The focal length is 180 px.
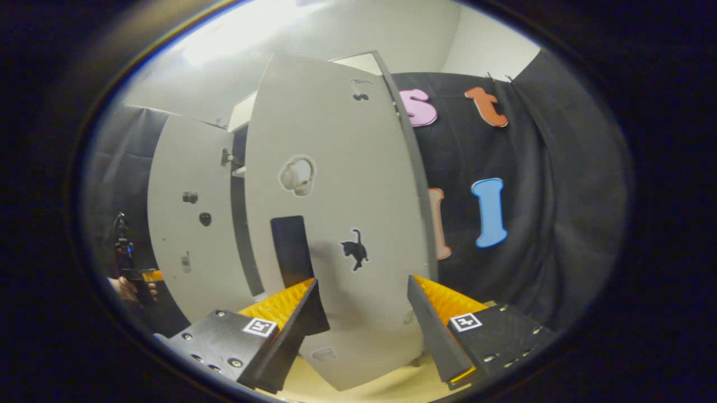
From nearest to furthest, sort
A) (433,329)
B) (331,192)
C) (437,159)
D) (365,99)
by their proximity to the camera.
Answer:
(433,329), (331,192), (365,99), (437,159)

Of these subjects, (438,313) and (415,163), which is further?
(415,163)

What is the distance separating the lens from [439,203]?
63.1 cm

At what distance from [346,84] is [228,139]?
411mm

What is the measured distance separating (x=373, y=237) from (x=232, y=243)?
1.343ft

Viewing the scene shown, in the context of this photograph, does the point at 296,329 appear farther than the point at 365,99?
No

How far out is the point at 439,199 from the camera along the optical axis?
631mm

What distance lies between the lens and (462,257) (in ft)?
2.02

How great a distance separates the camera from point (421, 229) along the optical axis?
300 mm

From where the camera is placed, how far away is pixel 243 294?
0.38 meters

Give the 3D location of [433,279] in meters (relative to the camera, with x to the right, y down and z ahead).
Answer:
(0.138, 0.155, 0.290)

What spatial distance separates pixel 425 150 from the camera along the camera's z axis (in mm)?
638

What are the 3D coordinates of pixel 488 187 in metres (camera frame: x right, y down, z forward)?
(0.519, -0.085, 0.585)

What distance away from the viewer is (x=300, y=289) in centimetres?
12.3

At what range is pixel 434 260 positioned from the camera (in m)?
0.29

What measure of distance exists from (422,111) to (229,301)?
3.364 feet

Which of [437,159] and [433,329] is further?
[437,159]

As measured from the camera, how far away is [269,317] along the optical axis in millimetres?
78

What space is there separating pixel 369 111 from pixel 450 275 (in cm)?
72.4

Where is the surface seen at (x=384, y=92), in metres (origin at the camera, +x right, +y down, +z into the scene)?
(0.054, -0.275, 0.308)

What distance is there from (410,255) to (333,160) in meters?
0.21

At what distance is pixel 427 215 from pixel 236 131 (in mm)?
601

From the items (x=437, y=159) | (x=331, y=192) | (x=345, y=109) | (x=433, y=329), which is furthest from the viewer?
(x=437, y=159)
